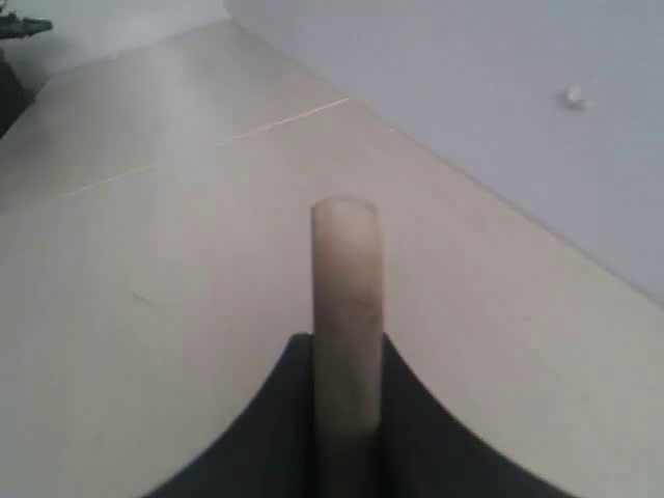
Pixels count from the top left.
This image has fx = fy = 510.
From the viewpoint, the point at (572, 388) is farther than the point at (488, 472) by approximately 24.6cm.
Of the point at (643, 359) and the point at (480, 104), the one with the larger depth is the point at (480, 104).
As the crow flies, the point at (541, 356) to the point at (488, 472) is 30.0cm.
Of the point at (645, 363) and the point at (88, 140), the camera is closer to the point at (645, 363).
